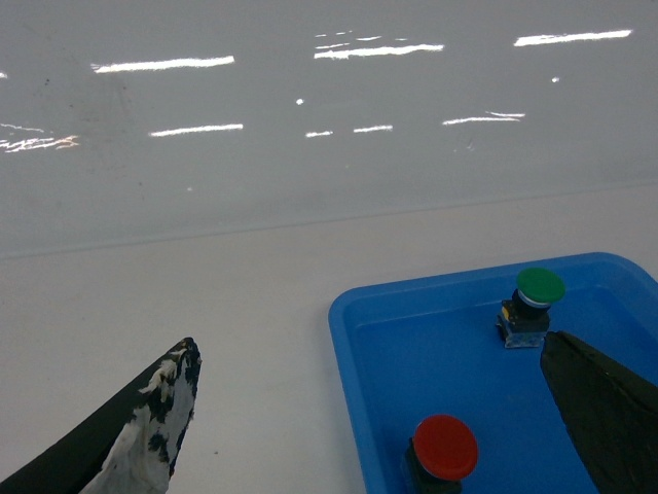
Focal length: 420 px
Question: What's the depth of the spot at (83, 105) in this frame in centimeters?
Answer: About 44.9 cm.

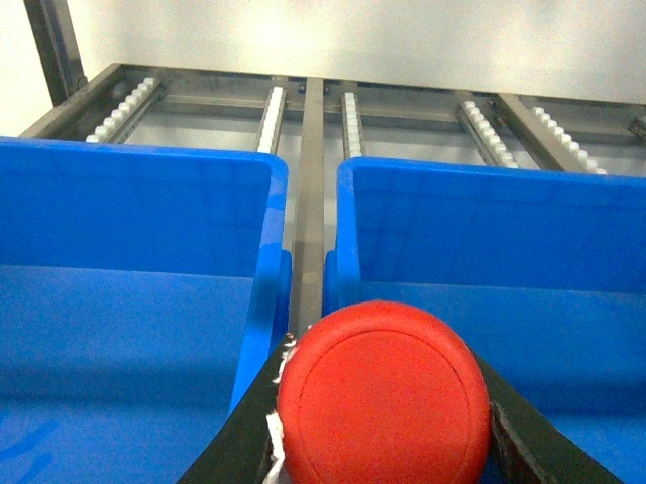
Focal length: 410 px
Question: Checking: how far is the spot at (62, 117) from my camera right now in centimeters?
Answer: About 72.4 cm.

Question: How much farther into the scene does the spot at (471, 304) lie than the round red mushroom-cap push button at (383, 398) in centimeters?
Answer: About 40.4 cm.

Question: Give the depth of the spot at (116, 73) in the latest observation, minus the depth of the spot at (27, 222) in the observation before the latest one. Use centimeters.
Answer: 38.3 cm.

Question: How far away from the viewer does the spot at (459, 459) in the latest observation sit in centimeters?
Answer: About 6.7 cm.

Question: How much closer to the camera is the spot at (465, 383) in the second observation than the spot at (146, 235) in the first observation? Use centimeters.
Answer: 45.1 cm.

